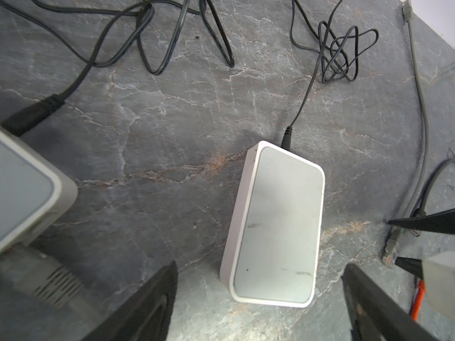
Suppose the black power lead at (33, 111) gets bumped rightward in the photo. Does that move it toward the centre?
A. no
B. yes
B
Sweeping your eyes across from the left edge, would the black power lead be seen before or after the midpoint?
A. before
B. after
A
